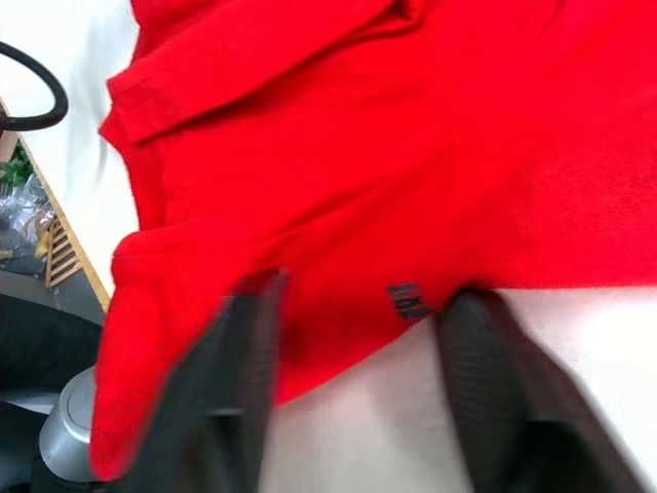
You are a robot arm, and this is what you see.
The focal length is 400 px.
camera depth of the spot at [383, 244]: 9 centimeters
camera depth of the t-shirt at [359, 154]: 10 centimeters
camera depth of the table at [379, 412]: 10 centimeters
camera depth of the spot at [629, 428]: 8 centimeters
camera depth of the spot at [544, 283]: 8 centimeters
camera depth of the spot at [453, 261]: 8 centimeters
